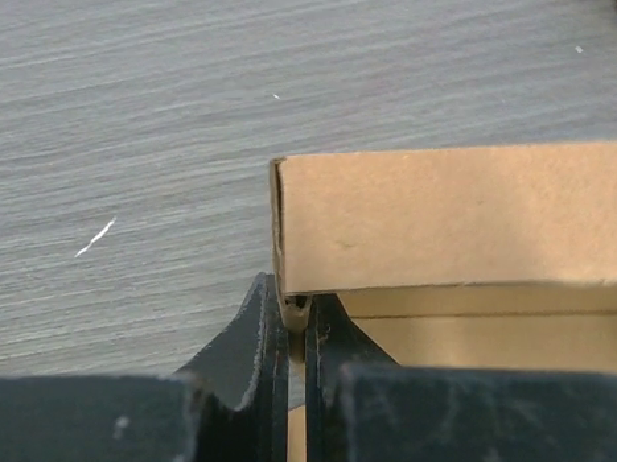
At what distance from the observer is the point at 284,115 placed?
261 mm

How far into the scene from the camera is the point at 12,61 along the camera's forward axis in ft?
0.962

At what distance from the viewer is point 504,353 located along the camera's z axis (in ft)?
0.690

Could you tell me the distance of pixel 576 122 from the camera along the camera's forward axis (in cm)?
24.3

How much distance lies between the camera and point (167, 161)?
0.845 ft

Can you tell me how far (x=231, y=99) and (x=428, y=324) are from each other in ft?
0.489

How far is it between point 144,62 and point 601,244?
0.841 ft

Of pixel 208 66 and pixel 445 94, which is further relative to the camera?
pixel 208 66

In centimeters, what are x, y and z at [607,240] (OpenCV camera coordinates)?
(5.3, 0.2, 9.2)

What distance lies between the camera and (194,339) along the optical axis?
22.2 cm

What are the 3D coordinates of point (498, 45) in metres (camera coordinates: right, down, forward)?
(0.098, -0.095, 0.264)

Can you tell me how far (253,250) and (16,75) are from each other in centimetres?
17.7

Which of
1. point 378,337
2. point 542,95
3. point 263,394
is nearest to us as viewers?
point 263,394

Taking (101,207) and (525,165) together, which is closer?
(525,165)

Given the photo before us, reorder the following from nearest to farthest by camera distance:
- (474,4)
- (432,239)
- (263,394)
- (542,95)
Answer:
(263,394) < (432,239) < (542,95) < (474,4)

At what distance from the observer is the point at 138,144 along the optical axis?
263mm

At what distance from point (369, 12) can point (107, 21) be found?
0.150 m

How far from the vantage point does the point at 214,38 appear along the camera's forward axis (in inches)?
11.20

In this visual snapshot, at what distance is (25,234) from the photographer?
250mm

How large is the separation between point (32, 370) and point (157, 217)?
86 mm

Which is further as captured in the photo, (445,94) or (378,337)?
(445,94)

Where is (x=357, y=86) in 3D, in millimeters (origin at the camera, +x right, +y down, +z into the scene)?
(25, -73, 263)

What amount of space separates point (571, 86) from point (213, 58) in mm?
183
